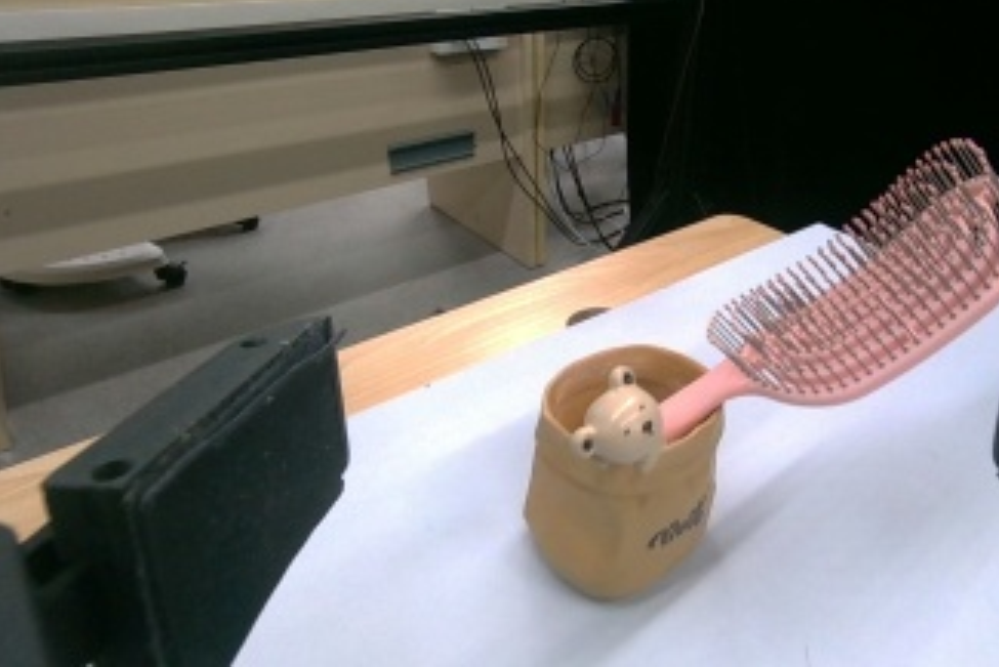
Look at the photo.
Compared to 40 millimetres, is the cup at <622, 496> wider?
yes

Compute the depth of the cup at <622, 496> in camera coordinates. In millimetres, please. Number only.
247

